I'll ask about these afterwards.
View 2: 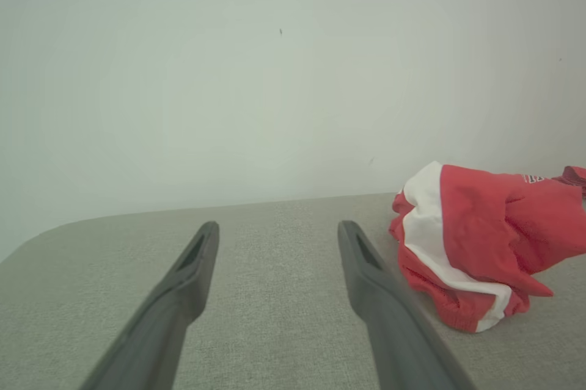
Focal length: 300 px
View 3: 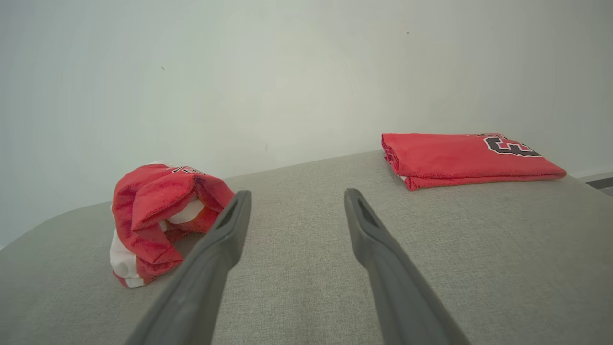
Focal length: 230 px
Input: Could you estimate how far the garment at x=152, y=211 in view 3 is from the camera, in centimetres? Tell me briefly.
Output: About 22 cm.
